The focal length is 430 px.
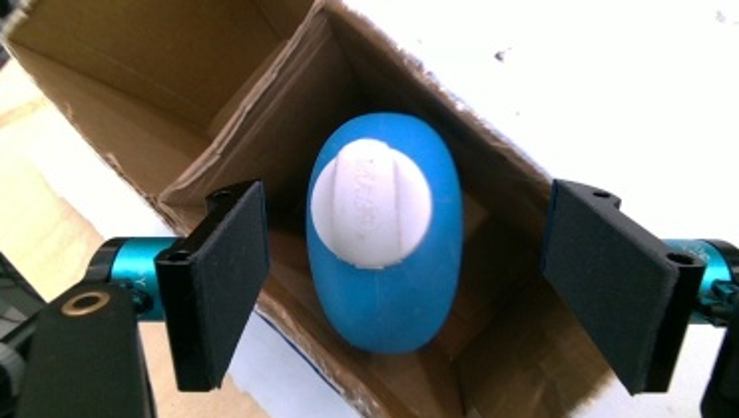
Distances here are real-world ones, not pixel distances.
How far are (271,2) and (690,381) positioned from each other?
344 mm

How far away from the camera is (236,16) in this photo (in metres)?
0.268

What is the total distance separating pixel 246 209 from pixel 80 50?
0.581ft

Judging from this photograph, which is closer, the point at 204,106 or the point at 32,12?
the point at 32,12

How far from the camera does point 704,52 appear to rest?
0.286 m

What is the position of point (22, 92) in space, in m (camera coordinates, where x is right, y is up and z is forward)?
(-0.322, 0.108, 0.395)

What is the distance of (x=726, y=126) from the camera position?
0.281m

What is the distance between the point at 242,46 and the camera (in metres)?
0.294

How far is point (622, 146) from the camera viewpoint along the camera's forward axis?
0.289 m

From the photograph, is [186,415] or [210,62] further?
[186,415]

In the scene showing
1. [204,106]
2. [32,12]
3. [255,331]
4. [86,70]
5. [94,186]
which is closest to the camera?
[32,12]

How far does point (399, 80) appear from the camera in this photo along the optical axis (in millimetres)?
167

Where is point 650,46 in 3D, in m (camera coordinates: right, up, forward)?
(0.192, 0.111, 0.291)

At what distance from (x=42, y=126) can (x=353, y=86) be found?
338 mm

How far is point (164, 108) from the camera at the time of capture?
276 millimetres

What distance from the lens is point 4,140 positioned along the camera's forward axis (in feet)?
1.299

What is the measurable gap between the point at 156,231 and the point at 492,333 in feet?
0.895

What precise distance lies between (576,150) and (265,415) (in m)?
0.300

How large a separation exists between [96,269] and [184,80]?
0.226 m

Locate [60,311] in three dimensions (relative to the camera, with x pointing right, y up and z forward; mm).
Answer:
(-45, -15, 63)

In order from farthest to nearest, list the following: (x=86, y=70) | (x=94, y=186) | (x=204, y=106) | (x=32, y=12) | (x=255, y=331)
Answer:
(x=94, y=186) > (x=255, y=331) > (x=204, y=106) > (x=86, y=70) > (x=32, y=12)

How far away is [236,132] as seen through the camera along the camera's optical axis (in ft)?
0.518
